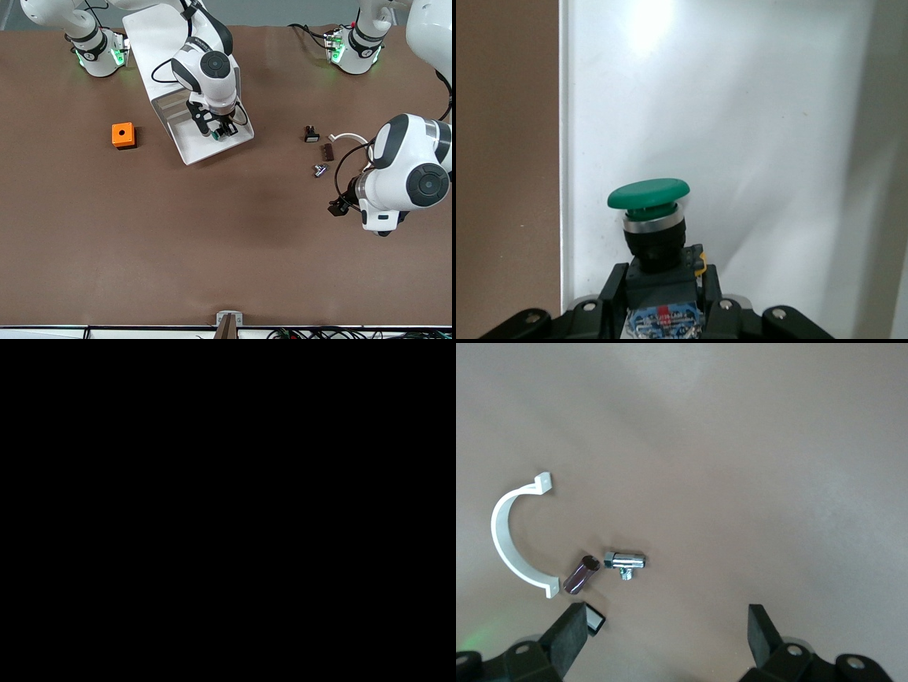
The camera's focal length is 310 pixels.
Prompt: depth of the point at (608, 257)
[meters] Tell me briefly.
Response: 0.207 m, roughly.

Prompt: Depth to the point at (876, 72), please. [meters] Tell me briefly.
Response: 0.187 m from the camera.

Prompt: please estimate depth for the drawer floor at (763, 121)
[meters] Tell me briefly.
Response: Its depth is about 0.193 m.

Prompt: Work out how far the point at (876, 72) is from the drawer floor at (763, 121). [meters] Tell me briefly.
Response: The distance is about 0.077 m.

Prompt: In the actual world, the point at (608, 257) is how far from the point at (631, 115) in meters? Tell me briefly.
Response: roughly 0.097 m

Prompt: What depth would a depth sensor at the camera report for the point at (662, 135) in meters? Tell me briefly.
Response: 0.195 m, roughly.

Prompt: i need the depth for the point at (631, 115)
[meters] Tell me briefly.
Response: Roughly 0.194 m.

